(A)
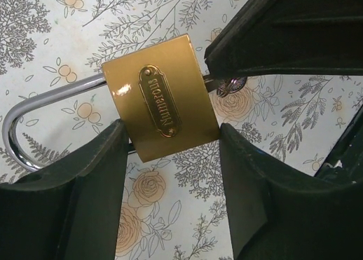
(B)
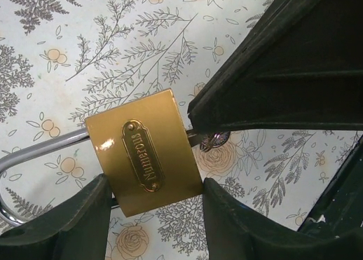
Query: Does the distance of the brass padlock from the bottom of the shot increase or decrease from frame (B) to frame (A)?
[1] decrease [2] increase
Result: [2]
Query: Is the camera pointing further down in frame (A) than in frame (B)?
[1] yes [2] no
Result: [1]
